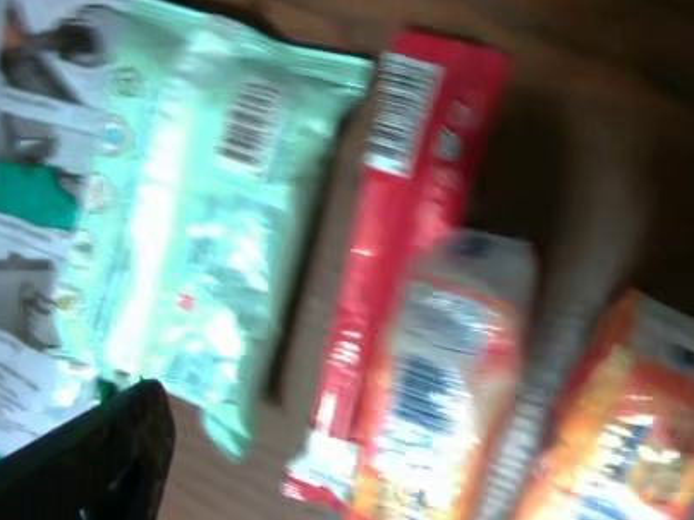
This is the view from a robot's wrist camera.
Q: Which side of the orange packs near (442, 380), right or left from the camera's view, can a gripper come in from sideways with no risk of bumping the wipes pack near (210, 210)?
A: right
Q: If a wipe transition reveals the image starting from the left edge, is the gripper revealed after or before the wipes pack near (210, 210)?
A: after
